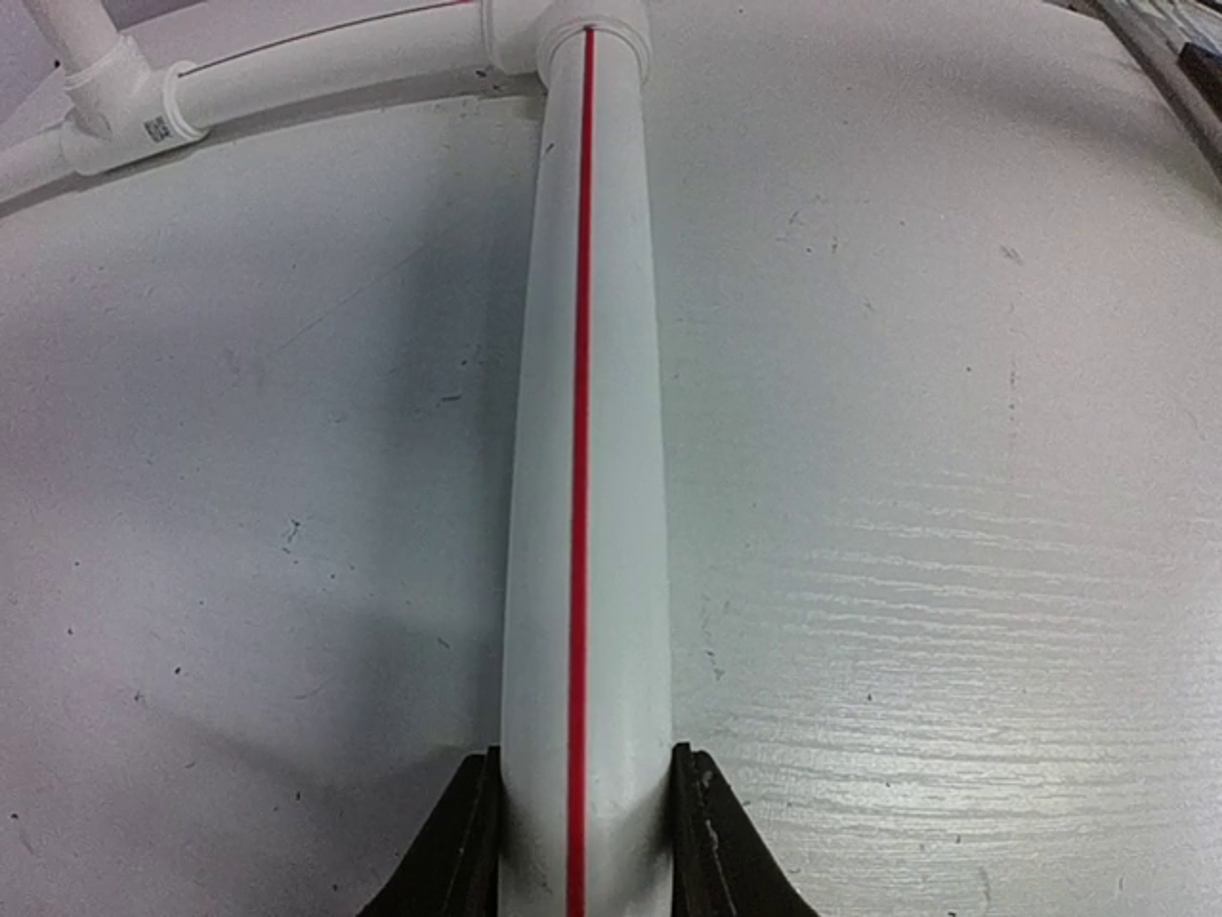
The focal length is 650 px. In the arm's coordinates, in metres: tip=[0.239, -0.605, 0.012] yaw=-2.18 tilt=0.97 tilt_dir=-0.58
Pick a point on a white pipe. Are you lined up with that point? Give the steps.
White pipe: pixel (587, 600)
Where the gripper would land if it went straight down: (596, 775)
Offset right in the picture ≈ -0.001 m
Offset up in the picture ≈ 0.024 m
Picture right, in the arm's axes = (cos(yaw), sin(yaw)) = (cos(-2.18), sin(-2.18)) = (-0.572, -0.820)
Picture up, in the arm's axes = (-sin(yaw), cos(yaw)) = (0.820, -0.572)
Move = offset right × picture right + offset up × picture up = -0.001 × (-0.572, -0.820) + 0.024 × (0.820, -0.572) = (0.020, -0.013) m
New position = tip + move = (0.239, -0.605) + (0.020, -0.013) = (0.259, -0.618) m
Distance to move = √(0.020² + (-0.013)²) = 0.024 m
Lined up (within 0.02 m)? 0.024 ≥ 0.02, so no
